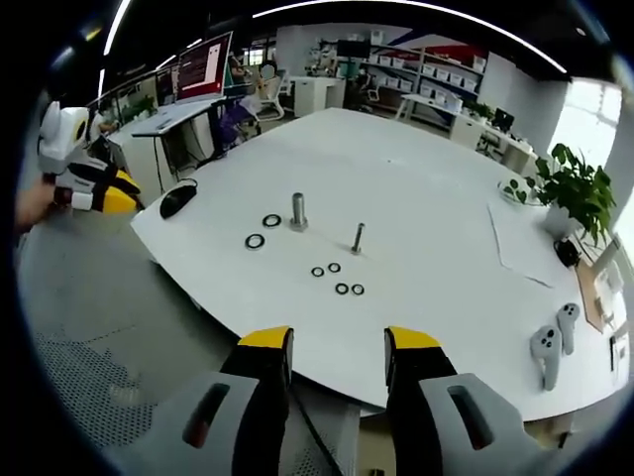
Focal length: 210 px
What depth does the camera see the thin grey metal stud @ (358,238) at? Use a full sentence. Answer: The camera sees the thin grey metal stud @ (358,238) at a depth of 12.6 in.
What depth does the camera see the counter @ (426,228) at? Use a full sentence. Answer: The camera sees the counter @ (426,228) at a depth of 15.7 in.
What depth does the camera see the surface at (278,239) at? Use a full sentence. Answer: The camera sees the surface at (278,239) at a depth of 13.9 in.
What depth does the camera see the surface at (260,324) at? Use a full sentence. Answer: The camera sees the surface at (260,324) at a depth of 9.8 in.
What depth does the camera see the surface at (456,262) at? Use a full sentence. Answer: The camera sees the surface at (456,262) at a depth of 13.5 in.
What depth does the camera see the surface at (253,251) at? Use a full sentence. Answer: The camera sees the surface at (253,251) at a depth of 13.1 in.
